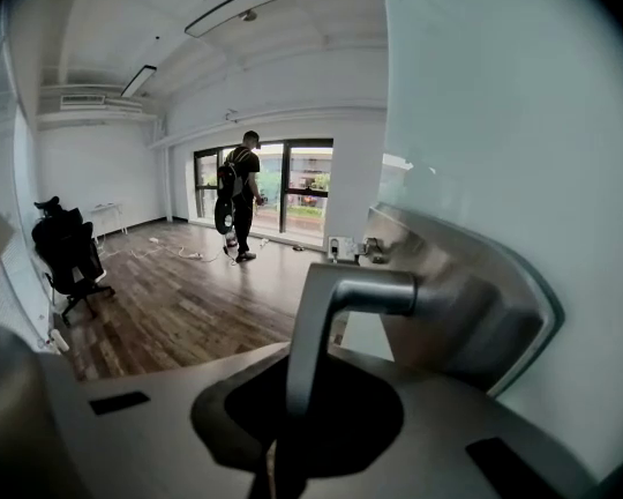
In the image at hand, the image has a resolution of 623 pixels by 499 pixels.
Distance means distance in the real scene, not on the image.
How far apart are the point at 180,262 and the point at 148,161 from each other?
3.603 meters

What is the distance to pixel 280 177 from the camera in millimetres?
2880

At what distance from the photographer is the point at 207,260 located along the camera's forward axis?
6.775 ft

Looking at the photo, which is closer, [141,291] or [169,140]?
[141,291]

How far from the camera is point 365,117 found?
1952 millimetres

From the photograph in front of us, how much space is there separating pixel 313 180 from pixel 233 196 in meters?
1.383

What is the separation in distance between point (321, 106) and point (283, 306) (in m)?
2.345

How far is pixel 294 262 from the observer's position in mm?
2274

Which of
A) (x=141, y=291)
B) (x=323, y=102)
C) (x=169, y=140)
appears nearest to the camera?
(x=141, y=291)

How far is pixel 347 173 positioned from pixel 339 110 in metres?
0.828

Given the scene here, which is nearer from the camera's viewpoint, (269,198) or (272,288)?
(272,288)

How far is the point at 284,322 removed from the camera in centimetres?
126.7

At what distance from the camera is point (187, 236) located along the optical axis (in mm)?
2836

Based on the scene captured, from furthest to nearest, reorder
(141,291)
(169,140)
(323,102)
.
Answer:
(169,140) > (323,102) > (141,291)

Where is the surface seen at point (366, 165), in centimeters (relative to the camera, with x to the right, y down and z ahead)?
(73.1, -111.0, 216.7)

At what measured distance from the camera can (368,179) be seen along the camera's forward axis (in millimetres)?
2213

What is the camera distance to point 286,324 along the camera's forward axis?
4.120ft

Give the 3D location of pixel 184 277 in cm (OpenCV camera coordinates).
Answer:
(-141.3, 30.4, 164.0)

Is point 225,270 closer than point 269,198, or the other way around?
point 225,270

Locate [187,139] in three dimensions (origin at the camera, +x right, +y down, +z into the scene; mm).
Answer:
(-2512, -2325, 2788)

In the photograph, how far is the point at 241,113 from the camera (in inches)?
82.12

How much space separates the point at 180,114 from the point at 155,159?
141.5 centimetres

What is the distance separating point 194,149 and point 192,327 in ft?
13.021
